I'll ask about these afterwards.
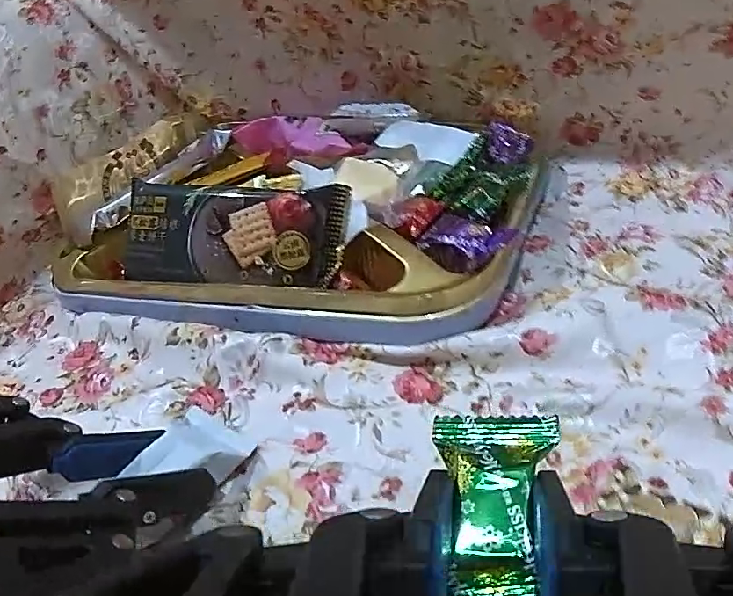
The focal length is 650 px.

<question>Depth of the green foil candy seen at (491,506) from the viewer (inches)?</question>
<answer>5.0 inches</answer>
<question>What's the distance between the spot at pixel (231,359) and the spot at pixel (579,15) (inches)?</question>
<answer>10.6 inches</answer>
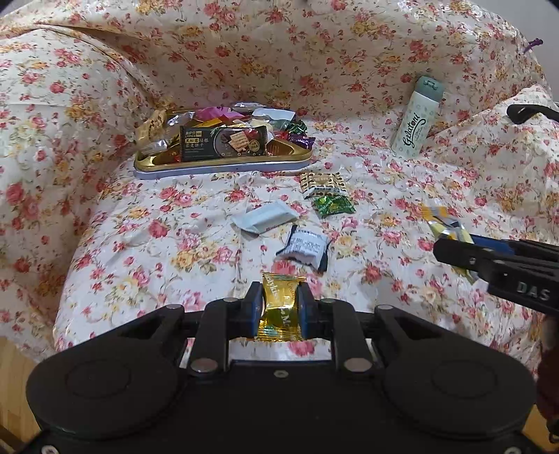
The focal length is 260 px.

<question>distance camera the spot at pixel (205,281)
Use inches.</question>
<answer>11.0 inches</answer>
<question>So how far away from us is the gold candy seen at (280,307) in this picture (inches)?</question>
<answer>5.5 inches</answer>
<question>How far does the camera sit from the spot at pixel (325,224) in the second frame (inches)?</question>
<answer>14.0 inches</answer>
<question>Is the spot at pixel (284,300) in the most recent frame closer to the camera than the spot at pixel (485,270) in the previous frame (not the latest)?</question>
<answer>Yes</answer>
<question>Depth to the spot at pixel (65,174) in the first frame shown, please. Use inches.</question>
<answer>18.2 inches</answer>
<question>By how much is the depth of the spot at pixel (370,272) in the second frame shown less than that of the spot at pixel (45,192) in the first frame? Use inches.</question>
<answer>5.8 inches</answer>
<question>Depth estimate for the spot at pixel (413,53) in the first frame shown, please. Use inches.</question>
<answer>16.7 inches</answer>
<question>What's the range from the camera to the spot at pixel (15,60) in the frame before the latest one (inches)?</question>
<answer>16.6 inches</answer>
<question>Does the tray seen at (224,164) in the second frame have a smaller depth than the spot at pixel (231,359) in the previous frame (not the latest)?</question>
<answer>No</answer>
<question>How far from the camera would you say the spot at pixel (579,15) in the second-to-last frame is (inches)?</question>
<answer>13.3 inches</answer>
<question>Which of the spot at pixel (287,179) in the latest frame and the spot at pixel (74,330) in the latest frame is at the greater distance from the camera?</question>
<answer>The spot at pixel (287,179) in the latest frame</answer>
